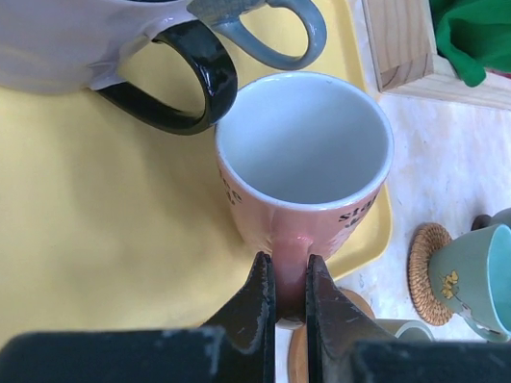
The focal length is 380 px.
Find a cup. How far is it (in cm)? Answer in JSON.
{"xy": [303, 139], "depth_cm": 17.1}
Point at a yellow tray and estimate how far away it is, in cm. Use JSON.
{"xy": [109, 232], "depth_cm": 16.3}
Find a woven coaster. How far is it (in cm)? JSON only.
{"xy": [432, 237], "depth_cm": 35.8}
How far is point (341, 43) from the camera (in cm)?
29.1
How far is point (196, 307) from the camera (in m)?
0.188
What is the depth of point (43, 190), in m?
0.148
